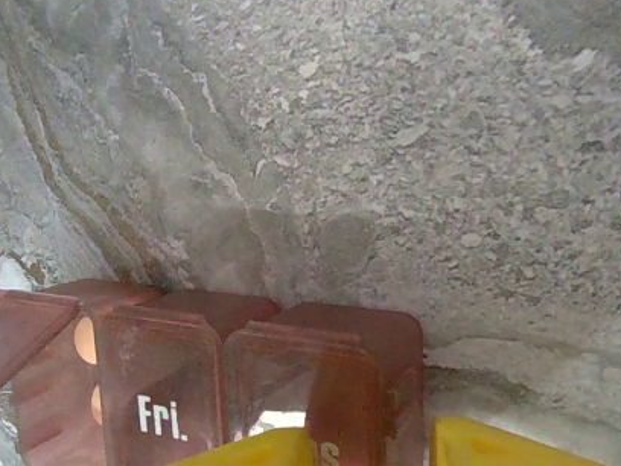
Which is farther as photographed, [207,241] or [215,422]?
[207,241]

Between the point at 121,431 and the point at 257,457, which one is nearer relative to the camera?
the point at 257,457

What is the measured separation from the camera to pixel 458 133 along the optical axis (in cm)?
9.6

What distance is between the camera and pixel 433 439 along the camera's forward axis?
8.7cm

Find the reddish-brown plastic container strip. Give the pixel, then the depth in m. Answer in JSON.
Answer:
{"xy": [165, 390], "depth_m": 0.107}

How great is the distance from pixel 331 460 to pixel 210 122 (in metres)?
0.068

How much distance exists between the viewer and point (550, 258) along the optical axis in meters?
0.092

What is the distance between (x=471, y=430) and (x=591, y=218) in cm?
3.7

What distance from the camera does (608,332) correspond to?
0.090 meters

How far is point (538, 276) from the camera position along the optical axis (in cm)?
9.4

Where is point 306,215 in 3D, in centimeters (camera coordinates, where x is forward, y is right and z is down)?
(11.3, -0.1, -0.3)

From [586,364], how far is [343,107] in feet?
0.196

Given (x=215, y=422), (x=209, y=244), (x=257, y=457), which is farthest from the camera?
(x=209, y=244)

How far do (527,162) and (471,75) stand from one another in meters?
0.017

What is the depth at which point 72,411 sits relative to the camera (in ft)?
0.392

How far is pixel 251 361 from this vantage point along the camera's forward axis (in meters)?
0.097

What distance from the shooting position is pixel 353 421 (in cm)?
8.9

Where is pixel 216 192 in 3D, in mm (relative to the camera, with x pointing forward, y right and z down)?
(122, -19, -8)
